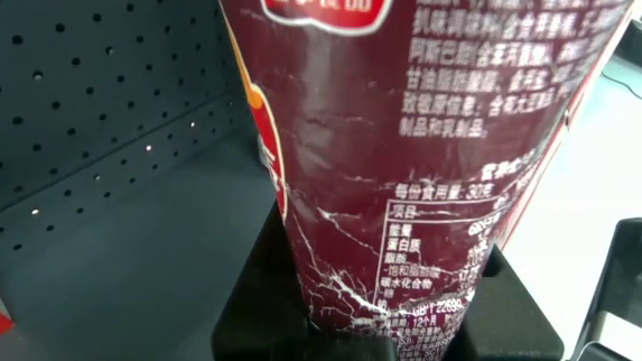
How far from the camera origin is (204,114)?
0.392 meters

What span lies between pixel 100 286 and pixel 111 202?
0.271 feet

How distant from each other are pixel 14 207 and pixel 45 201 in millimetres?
20

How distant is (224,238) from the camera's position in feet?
1.163

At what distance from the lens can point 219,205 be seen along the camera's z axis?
0.378m

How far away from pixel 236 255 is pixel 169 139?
0.134 m

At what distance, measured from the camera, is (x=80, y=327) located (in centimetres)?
28.5

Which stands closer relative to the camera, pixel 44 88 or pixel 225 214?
pixel 44 88

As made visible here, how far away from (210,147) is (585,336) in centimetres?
45.7

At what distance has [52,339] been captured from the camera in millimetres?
278

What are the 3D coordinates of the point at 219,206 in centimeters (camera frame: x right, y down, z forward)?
(-10.3, 2.7, 37.7)

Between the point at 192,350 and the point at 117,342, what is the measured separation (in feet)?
0.184

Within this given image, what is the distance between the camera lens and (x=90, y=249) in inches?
12.90

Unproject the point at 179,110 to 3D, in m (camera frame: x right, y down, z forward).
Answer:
(-0.137, -0.068, 0.363)

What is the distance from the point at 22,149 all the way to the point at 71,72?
0.215 ft

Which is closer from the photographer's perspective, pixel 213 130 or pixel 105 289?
pixel 105 289

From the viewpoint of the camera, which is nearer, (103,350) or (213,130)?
(103,350)

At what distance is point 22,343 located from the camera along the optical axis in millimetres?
272

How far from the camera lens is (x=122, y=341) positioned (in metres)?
0.283

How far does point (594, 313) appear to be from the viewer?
0.390 m

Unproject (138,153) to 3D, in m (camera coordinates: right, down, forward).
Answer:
(-0.170, -0.025, 0.350)
